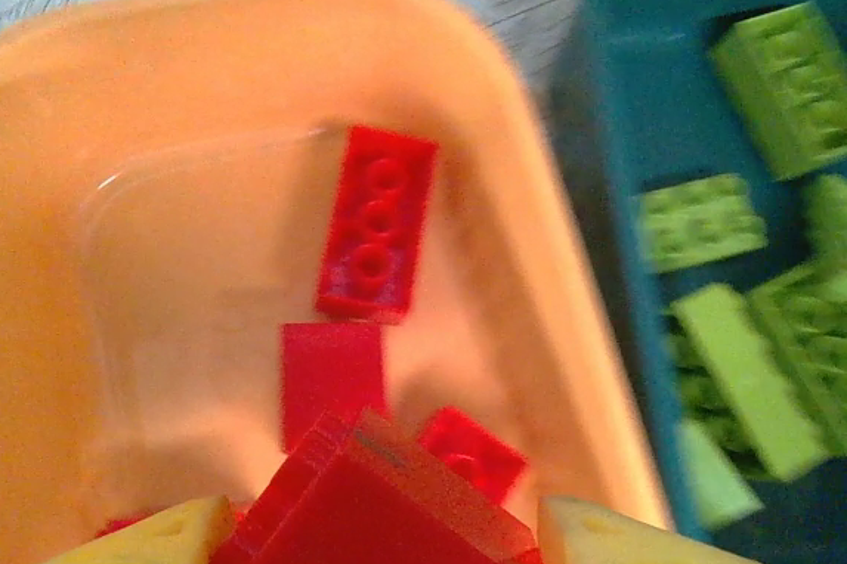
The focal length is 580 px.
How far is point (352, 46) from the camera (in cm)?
18.6
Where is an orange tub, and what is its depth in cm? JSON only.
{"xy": [123, 169], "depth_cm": 20.5}
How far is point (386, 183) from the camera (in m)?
0.197
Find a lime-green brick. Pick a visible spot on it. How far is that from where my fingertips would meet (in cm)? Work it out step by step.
Where the fingertips would meet: at (390, 531), depth: about 9.4 cm
Lime-green brick: at (779, 61), depth: about 22.7 cm
Ahead = object depth - fingertip depth = 22.7 - 9.4 = 13.3 cm
Right of the fingertips: about 15.8 cm
Down from the fingertips: about -13.8 cm
Straight-line distance = sqrt(ahead^2 + right^2 + down^2) = sqrt(13.3^2 + 15.8^2 + (-13.8)^2) = 24.8 cm
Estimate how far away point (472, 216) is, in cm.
19.8
